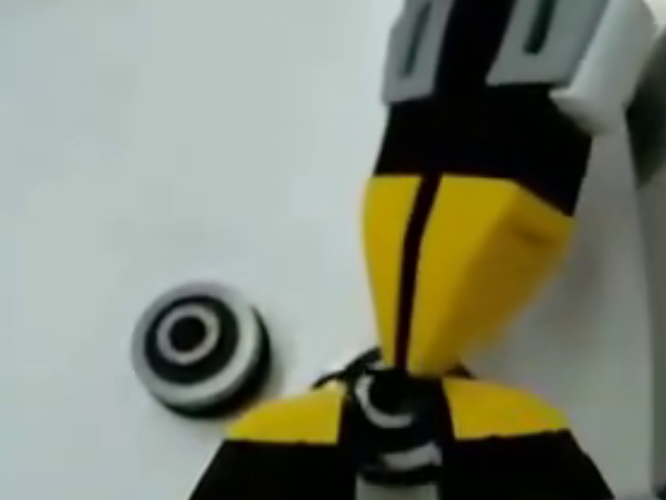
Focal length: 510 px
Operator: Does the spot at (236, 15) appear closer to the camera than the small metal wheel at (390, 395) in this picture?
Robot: no
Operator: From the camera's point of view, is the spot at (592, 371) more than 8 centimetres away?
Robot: yes
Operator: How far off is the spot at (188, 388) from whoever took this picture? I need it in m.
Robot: about 0.140 metres
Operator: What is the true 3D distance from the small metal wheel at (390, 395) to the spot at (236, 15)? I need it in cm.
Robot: about 27.8 centimetres
